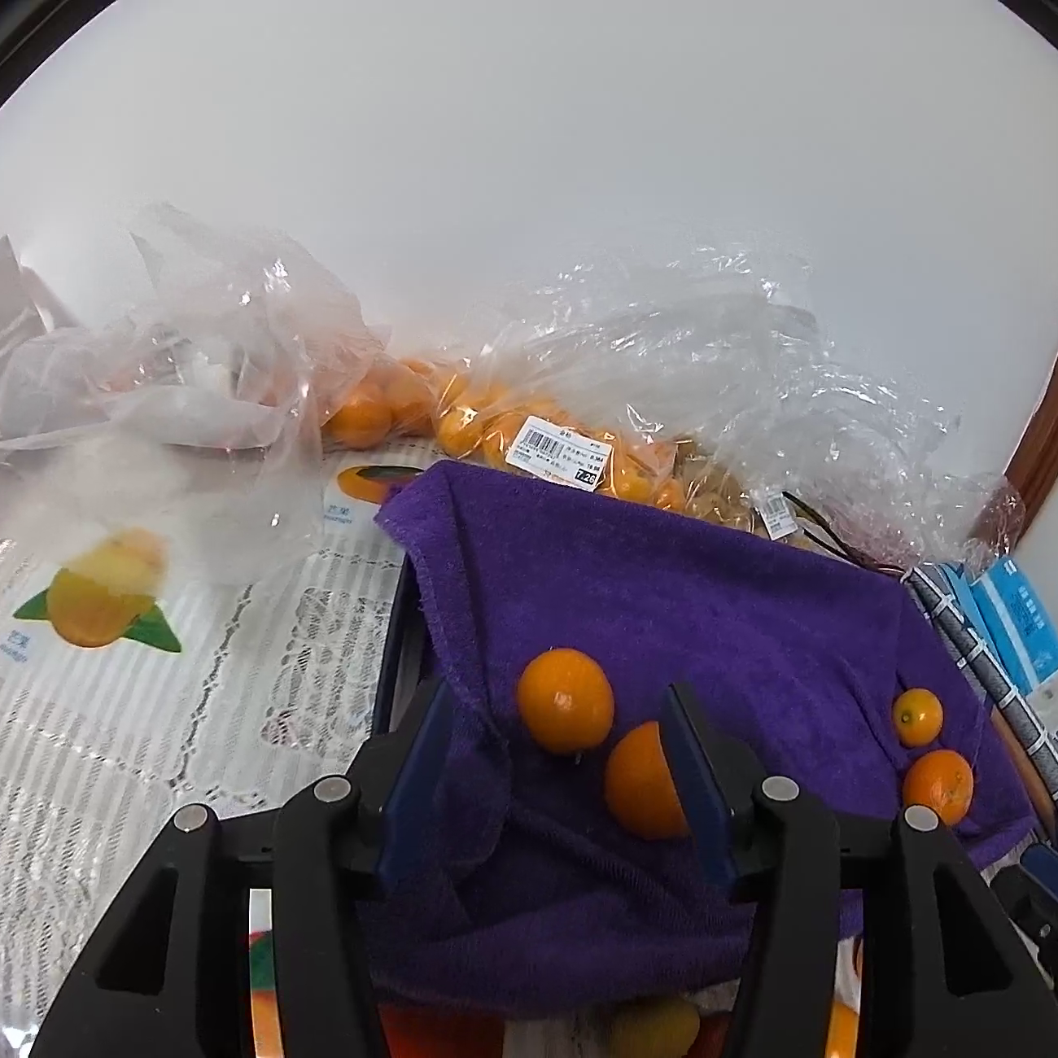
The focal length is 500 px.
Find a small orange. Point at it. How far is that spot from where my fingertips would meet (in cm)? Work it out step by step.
Where the fingertips would meet: pixel (554, 694), depth ≈ 13.1 cm
Small orange: pixel (566, 696), depth ≈ 15.4 cm
Ahead = object depth - fingertip depth = 15.4 - 13.1 = 2.3 cm
Right of the fingertips ≈ 0.3 cm
Down from the fingertips ≈ 0.7 cm
Straight-line distance = √(ahead² + right² + down²) = √(2.3² + 0.3² + 0.7²) = 2.4 cm
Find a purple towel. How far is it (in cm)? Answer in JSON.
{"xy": [574, 902], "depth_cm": 11.4}
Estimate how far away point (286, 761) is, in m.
0.13
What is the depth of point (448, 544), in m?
0.19
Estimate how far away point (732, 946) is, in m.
0.09
